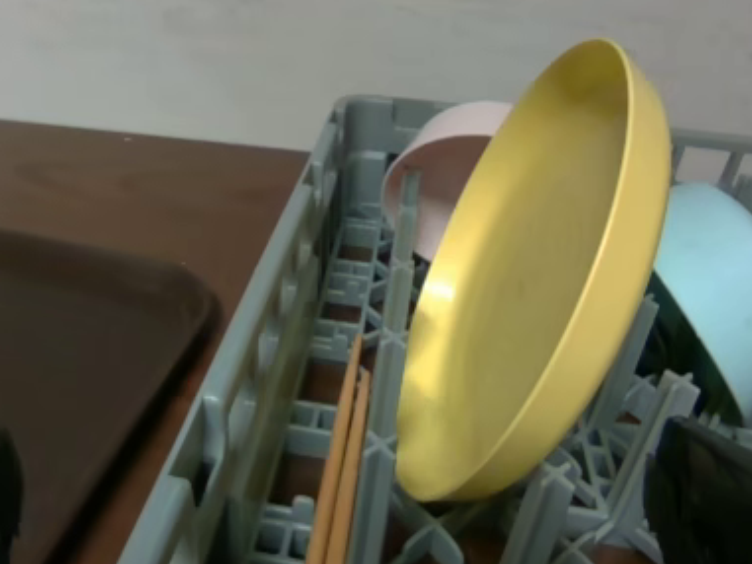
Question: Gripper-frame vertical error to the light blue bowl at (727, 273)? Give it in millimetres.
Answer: 51 millimetres down

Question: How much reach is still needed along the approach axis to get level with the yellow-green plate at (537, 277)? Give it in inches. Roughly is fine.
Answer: Approximately 7 inches

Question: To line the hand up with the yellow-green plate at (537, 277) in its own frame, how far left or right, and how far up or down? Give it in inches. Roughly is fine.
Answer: 4 inches right, then 2 inches down

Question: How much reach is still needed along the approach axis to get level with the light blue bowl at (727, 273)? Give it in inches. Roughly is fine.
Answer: Approximately 7 inches

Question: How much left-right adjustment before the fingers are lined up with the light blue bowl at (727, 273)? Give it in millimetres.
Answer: 169 millimetres right

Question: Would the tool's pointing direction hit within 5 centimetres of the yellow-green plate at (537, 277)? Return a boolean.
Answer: False

